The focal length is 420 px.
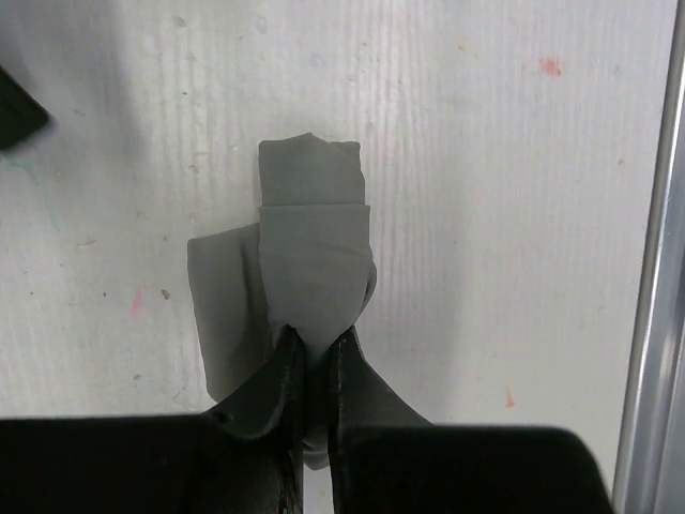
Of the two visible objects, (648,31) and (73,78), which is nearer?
(73,78)

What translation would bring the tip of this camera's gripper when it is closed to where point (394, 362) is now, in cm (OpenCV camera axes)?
(2.5, 1.5, 1.2)

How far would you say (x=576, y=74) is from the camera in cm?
14.7

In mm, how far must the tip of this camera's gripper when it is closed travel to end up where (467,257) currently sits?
59

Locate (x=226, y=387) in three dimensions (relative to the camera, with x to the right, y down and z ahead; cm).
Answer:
(-4.2, 4.4, 14.3)

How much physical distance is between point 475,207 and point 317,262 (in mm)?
67

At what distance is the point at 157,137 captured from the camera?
129 mm

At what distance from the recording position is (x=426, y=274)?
6.09 inches

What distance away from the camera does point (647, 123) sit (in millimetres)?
156

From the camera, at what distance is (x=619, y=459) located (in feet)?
0.105

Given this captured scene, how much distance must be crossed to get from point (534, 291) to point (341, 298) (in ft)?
0.281

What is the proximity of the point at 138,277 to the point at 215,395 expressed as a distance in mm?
49

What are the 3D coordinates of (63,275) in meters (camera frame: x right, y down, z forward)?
(-0.092, 0.005, 0.133)

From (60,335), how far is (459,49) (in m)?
0.164

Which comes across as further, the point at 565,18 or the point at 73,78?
the point at 565,18

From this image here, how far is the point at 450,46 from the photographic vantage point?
0.138 metres

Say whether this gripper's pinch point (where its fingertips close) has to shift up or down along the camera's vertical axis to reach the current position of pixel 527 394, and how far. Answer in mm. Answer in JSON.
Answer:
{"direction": "down", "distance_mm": 32}

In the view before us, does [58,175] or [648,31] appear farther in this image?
[648,31]

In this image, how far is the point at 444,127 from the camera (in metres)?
0.144

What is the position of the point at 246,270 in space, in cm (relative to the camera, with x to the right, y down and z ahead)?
(-3.2, 0.3, 13.2)

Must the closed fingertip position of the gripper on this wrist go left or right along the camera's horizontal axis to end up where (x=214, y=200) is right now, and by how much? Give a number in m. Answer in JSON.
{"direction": "left", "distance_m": 0.036}

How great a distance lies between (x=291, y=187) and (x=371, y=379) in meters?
0.061

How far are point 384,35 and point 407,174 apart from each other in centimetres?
4.5

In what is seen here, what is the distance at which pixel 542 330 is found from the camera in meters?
0.169

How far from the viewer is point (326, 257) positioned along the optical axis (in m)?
0.122
